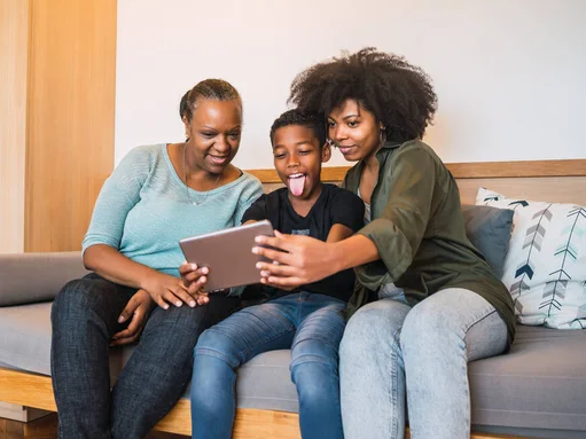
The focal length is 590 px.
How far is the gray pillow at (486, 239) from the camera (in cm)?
147.2
